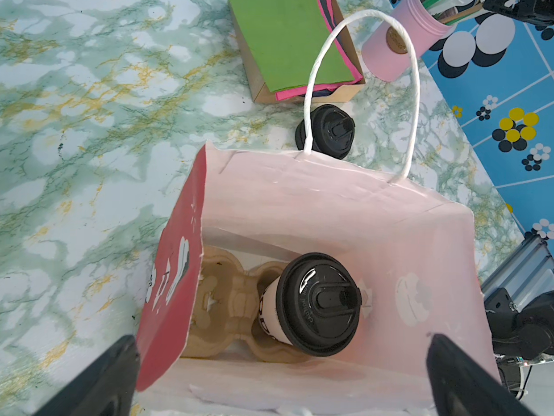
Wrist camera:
distance from camera to the bag near (321, 207) ... 0.26 m
distance from camera to the surface at (49, 184) ... 0.35 m
distance from camera to the surface at (426, 13) ... 0.50 m
